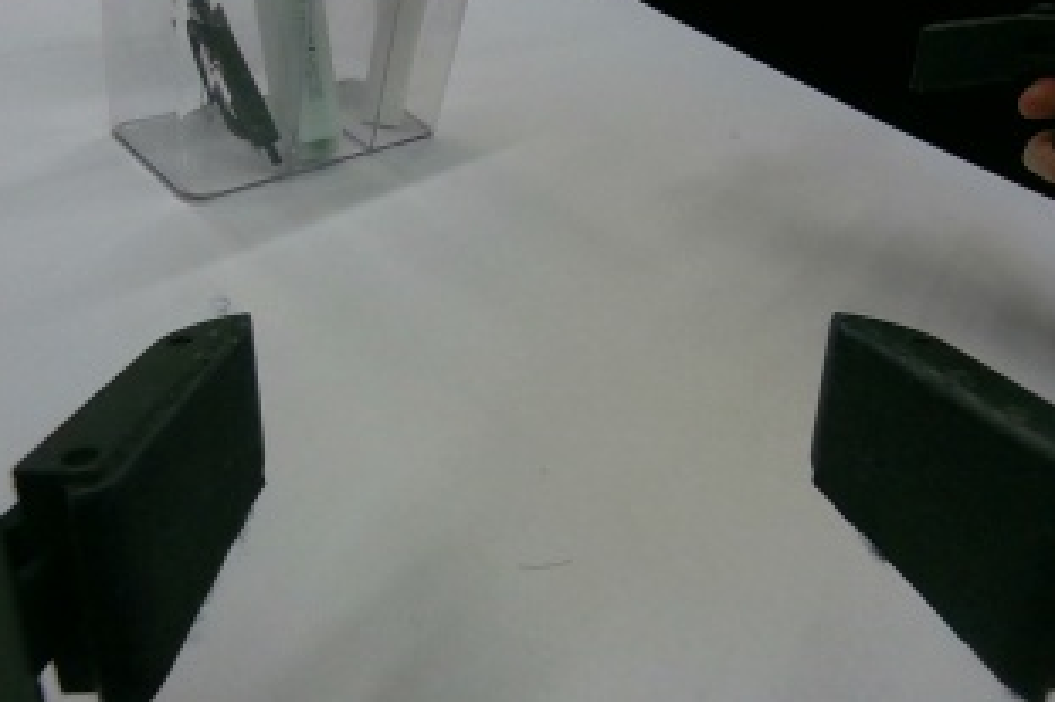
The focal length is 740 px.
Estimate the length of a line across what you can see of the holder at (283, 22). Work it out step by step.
True size ≈ 13.3 cm
Opposite edges: (106, 47), (456, 47)
Apparent size = 456 - 106 = 350 px
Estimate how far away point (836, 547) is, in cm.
21.2
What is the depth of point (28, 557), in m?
0.07
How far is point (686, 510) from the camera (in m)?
0.21
